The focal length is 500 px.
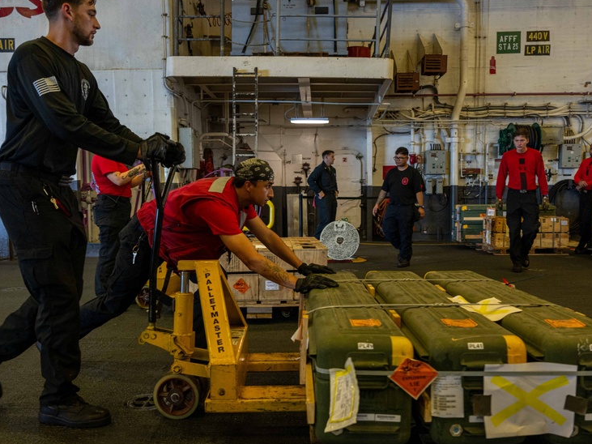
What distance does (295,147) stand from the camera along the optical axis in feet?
44.3

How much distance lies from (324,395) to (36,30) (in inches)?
415

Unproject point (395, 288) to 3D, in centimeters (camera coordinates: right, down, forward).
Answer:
(55, 37, 273)

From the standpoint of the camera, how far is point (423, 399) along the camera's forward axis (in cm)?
189

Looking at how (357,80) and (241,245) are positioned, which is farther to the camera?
(357,80)

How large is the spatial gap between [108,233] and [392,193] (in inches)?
181

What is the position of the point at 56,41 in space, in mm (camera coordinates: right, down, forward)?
(-1237, -929, 2621)

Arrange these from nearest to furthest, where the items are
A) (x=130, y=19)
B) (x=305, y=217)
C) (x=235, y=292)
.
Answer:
(x=235, y=292) → (x=130, y=19) → (x=305, y=217)

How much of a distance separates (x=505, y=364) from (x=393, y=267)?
249 inches

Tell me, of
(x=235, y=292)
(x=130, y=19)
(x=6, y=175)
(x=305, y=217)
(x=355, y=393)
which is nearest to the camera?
(x=355, y=393)

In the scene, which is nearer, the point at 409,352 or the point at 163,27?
the point at 409,352

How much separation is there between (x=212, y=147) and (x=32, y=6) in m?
5.14

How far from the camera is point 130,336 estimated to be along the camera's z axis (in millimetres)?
4256

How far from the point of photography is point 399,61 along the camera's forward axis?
13.2 m

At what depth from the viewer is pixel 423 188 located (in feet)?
26.2

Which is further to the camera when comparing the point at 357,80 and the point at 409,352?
the point at 357,80

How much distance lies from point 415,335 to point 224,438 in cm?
108

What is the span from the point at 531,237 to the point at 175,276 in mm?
5955

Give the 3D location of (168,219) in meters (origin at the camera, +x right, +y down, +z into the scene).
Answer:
(-0.73, -0.01, 2.90)

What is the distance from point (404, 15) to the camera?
1318cm

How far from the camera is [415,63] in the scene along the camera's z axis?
43.0 ft

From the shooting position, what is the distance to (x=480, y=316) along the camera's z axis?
2194mm

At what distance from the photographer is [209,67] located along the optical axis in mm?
9745
